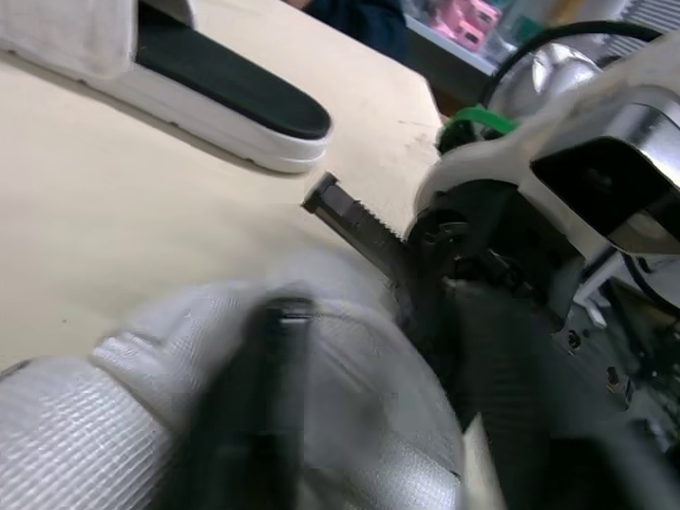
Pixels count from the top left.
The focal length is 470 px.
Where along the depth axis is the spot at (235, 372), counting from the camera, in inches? 2.8
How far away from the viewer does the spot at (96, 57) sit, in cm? 23.2
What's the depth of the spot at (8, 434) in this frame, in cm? 6.5
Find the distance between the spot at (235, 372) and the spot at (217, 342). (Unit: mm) 16
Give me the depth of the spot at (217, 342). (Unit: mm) 86
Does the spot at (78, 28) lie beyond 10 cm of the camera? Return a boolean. True
